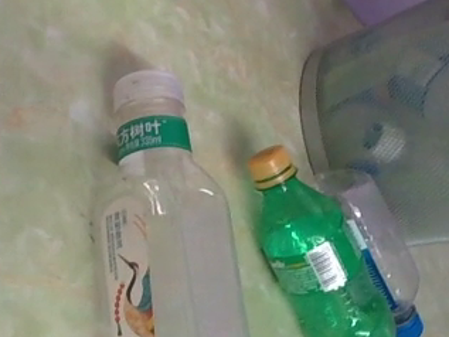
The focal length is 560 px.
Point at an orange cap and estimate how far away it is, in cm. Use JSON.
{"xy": [272, 167], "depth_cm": 37.6}
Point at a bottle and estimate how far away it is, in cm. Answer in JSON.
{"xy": [342, 313], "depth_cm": 37.8}
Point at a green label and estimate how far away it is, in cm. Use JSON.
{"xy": [140, 133], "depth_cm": 29.6}
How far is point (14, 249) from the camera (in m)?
0.254
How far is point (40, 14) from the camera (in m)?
0.305
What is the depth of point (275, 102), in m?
0.475
